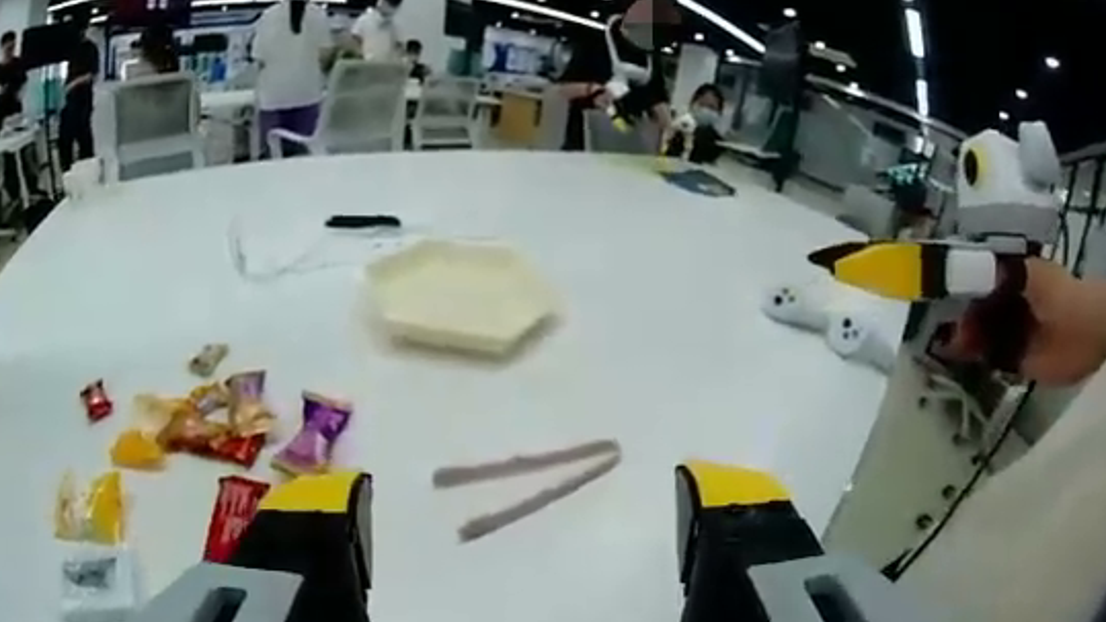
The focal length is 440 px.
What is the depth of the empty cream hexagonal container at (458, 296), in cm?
48.3
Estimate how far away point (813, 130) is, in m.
4.47
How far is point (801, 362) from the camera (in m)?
0.47
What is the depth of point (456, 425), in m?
0.33
